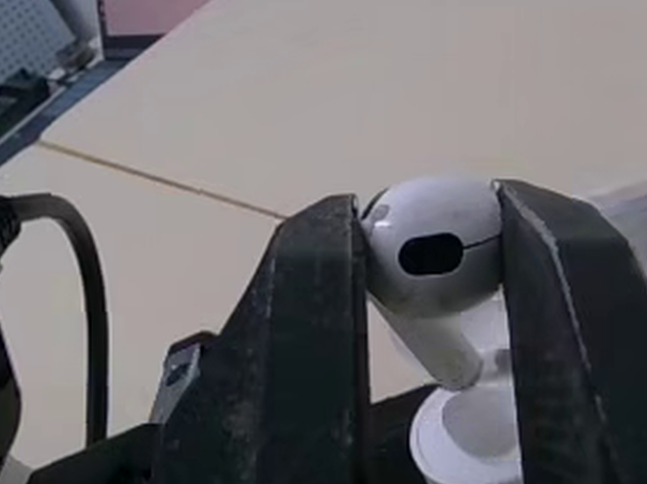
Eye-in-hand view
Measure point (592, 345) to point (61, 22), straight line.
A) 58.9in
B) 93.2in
A
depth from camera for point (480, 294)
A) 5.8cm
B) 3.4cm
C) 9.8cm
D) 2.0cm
C
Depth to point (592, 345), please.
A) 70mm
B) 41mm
A
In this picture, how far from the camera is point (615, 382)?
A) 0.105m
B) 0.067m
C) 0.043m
B
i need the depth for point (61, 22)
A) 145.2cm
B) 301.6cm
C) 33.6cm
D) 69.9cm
A
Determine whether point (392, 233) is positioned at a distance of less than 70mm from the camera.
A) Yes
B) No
B
